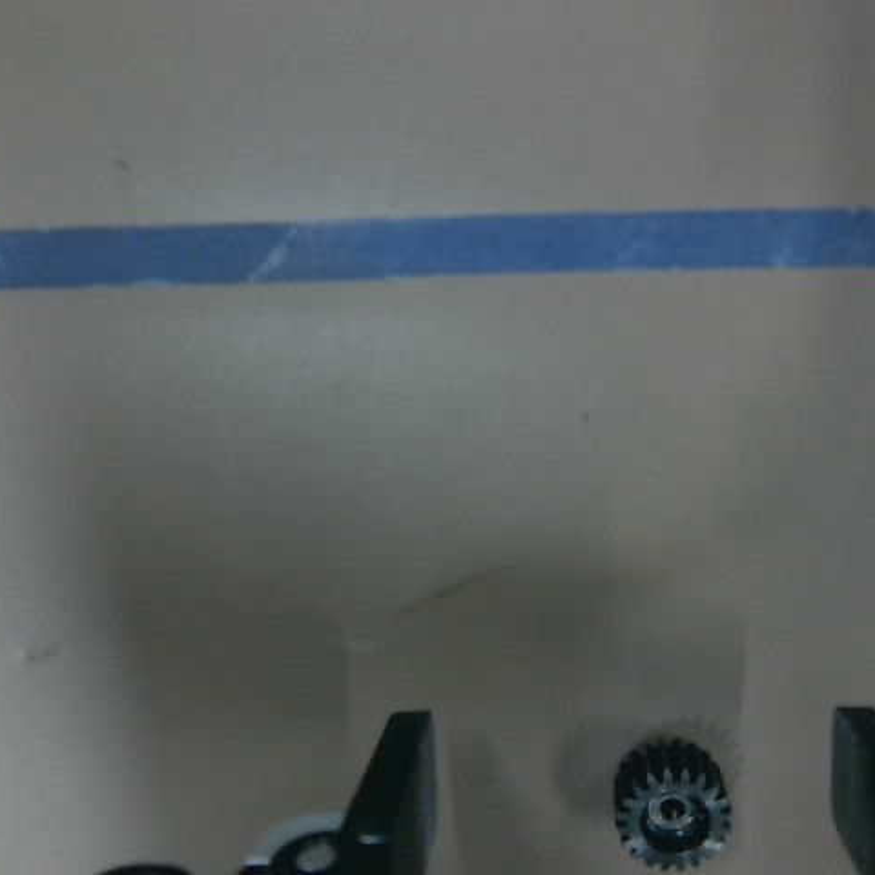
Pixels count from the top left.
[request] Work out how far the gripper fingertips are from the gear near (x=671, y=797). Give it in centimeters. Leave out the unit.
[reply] 1.3
